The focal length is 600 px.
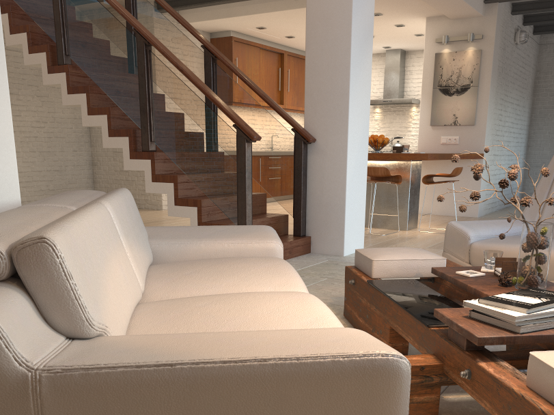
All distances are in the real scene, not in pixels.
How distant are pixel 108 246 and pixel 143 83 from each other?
11.9 ft

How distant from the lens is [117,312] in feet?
5.50

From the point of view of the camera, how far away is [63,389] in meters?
1.13

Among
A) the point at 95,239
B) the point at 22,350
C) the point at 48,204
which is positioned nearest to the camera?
the point at 22,350

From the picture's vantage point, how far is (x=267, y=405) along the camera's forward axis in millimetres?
1192

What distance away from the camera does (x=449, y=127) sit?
910 cm

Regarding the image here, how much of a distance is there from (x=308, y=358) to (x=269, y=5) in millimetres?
8385

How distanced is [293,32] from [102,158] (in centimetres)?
377

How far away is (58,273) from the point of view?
53.7 inches

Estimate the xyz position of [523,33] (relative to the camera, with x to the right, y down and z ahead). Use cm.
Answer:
(376, -260, 966)

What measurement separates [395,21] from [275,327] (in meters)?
8.56

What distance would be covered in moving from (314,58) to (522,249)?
138 inches

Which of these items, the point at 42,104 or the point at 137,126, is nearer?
the point at 137,126

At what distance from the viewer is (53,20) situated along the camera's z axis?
5861 mm

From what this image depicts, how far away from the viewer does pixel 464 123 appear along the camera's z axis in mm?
8969

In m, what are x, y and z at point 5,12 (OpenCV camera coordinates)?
(-2.59, -1.83, 6.13)

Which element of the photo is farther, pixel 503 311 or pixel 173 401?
pixel 503 311

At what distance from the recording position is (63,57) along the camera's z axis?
579 centimetres

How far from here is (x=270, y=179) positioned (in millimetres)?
5799

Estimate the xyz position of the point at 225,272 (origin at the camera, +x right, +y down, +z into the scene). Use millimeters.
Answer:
(-220, 279, 2555)

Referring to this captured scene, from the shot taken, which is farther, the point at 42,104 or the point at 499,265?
the point at 42,104

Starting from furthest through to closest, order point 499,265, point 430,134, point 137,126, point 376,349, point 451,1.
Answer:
1. point 430,134
2. point 451,1
3. point 137,126
4. point 499,265
5. point 376,349

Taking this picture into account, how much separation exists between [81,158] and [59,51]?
465cm
